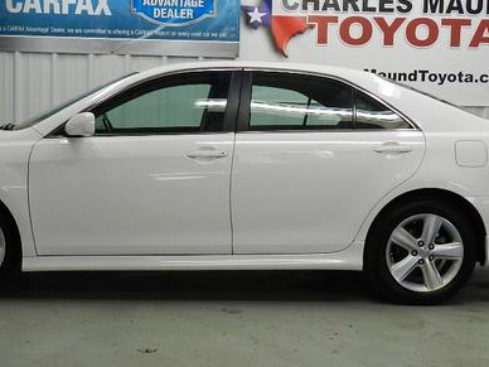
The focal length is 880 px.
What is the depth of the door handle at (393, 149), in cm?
529.5
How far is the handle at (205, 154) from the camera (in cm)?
521.1
